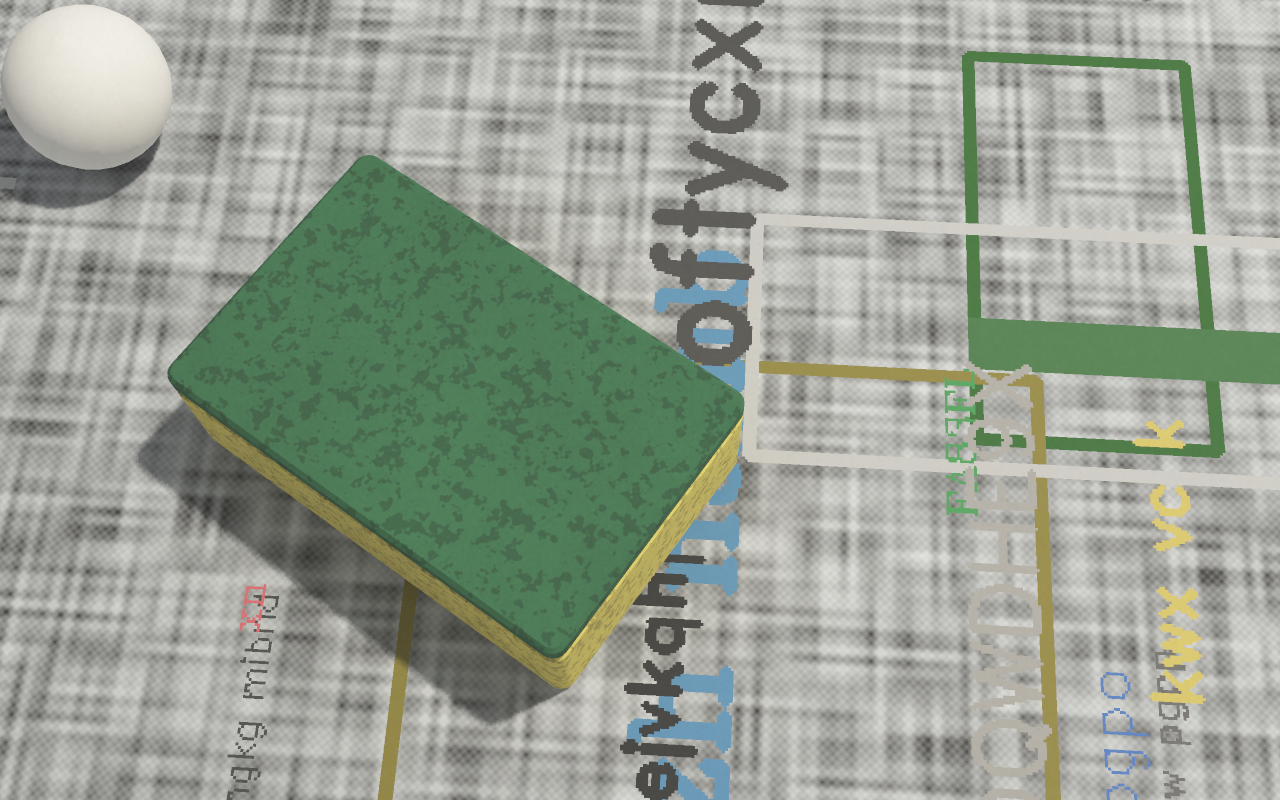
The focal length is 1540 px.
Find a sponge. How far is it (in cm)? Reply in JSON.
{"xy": [464, 415], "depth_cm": 32.6}
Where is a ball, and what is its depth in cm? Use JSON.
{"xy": [86, 87], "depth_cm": 36.0}
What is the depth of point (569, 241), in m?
0.383
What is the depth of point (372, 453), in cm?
32.3
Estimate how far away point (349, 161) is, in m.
0.393
